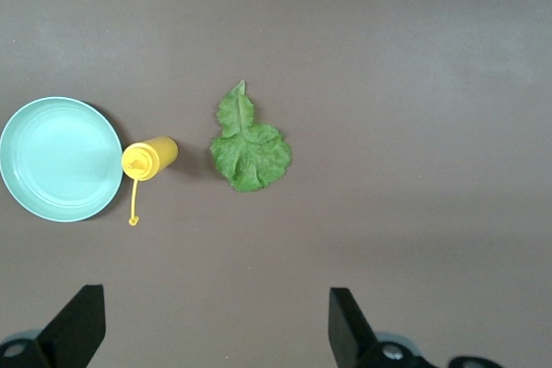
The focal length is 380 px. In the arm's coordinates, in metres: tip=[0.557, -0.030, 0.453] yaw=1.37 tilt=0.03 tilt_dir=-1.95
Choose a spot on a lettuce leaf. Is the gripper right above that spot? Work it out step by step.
Lettuce leaf: at (250, 152)
Spot straight below the gripper: (244, 163)
Error right in the picture ≈ 0.010 m
Error up in the picture ≈ 0.017 m
Picture right, in the arm's axes = (cos(yaw), sin(yaw)) = (cos(1.37), sin(1.37)) = (0.199, 0.980)
Picture up, in the arm's axes = (-sin(yaw), cos(yaw)) = (-0.980, 0.199)
Move = error right × picture right + error up × picture up = 0.010 × (0.199, 0.980) + 0.017 × (-0.980, 0.199) = (-0.015, 0.013) m
New position = tip + move = (0.557, -0.030) + (-0.015, 0.013) = (0.542, -0.017) m
Length of the move = √((-0.015)² + 0.013²) = 0.01985 m
Lined up (within 0.02 m)? 0.01985 < 0.02, so yes
